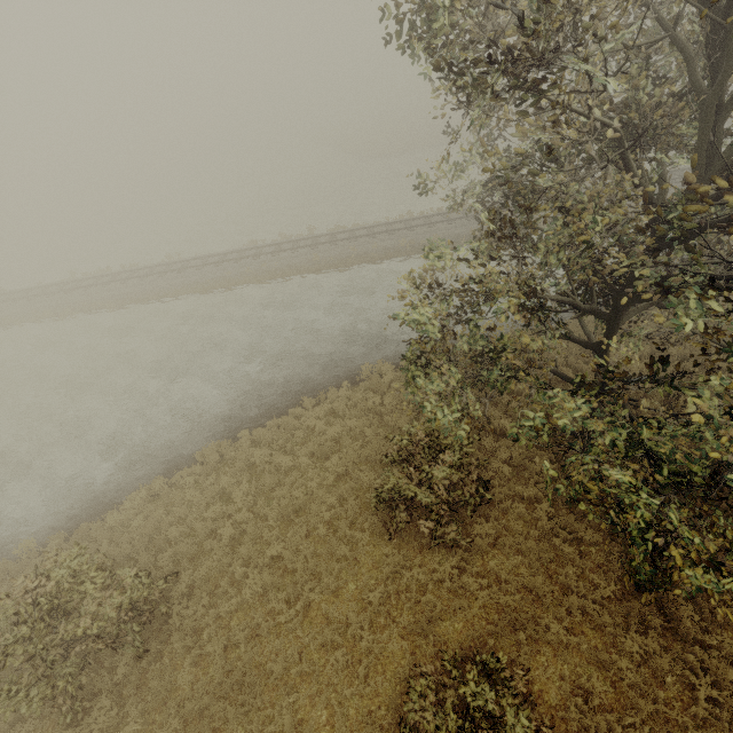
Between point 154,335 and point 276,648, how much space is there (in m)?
19.2

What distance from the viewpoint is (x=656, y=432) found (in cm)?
709

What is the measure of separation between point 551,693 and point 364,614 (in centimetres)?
408

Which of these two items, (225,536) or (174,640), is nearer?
(174,640)

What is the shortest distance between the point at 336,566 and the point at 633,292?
9.82 metres

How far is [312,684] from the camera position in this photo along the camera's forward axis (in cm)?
816

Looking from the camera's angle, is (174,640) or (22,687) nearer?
(22,687)

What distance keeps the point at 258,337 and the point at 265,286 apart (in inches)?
244

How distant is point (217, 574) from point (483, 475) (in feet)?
27.2

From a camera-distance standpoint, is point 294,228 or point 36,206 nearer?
point 294,228

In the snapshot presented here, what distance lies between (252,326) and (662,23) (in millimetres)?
19020

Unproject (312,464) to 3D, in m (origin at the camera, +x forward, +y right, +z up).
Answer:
(12.53, -1.86, -3.35)

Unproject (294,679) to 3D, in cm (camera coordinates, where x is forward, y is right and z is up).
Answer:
(826, -161, -706)

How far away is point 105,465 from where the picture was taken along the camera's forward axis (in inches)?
567

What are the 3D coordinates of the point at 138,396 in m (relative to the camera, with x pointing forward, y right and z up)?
(17.58, -10.96, -1.46)

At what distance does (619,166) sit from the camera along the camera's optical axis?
6922 millimetres

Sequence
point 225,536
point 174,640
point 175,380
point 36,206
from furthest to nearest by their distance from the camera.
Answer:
point 36,206
point 175,380
point 225,536
point 174,640

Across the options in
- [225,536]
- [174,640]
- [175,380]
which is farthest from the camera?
[175,380]

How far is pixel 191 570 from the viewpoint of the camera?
1029 centimetres

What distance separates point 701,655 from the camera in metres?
7.38

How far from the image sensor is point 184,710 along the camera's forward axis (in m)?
7.68

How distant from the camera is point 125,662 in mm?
8555

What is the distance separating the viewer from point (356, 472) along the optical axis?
12.0 metres
